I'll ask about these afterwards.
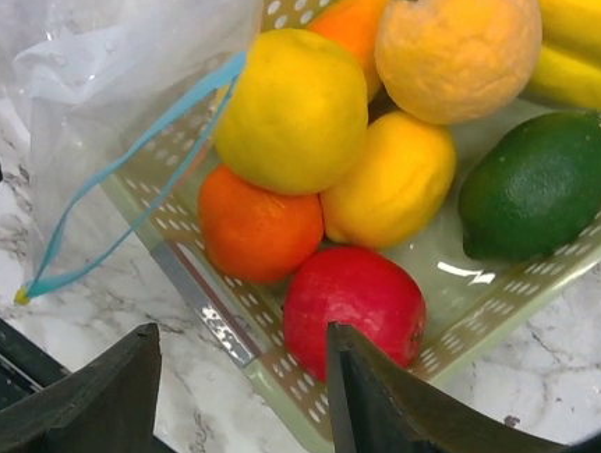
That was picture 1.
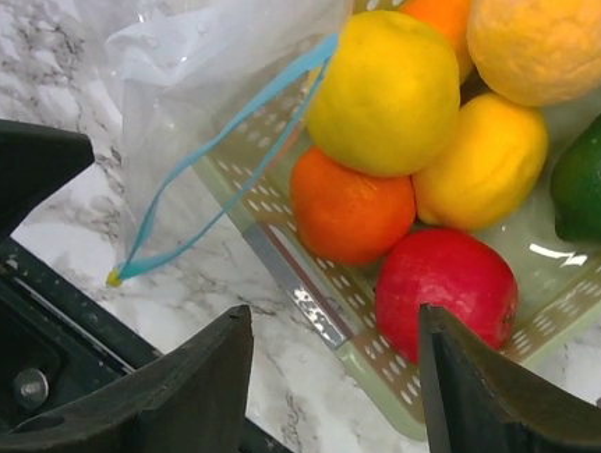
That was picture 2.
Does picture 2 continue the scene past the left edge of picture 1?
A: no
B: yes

B

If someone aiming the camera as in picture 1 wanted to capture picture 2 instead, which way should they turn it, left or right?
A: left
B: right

A

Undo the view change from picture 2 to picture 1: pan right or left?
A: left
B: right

A

